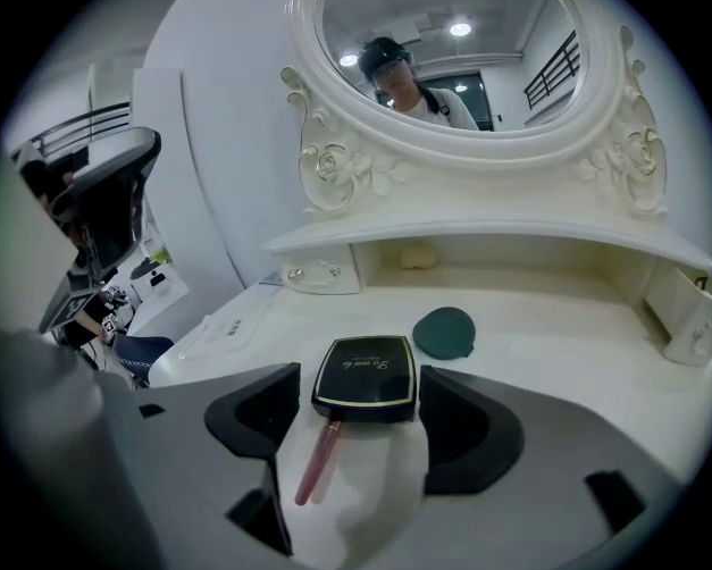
Looking through the camera, the point at 341,425 is about 9.9 centimetres away.
Relative to the camera, the point at 329,228 sits at a depth of 24.4 centimetres.
The vector from the point at 262,362 to the point at 315,273 has a length of 13.8 centimetres.
Out of the point at 401,309 and the point at 472,321, the one further from the camera is the point at 401,309.
In this image, the depth of the point at 274,149 is roughly 32.6 centimetres.
The image puts the point at 262,362 at a depth of 16.6 centimetres.
From the lens, the point at 315,273 is about 24.9 centimetres away.
The Euclidean distance from the point at 274,149 to the point at 341,425 measures 51.3 centimetres.
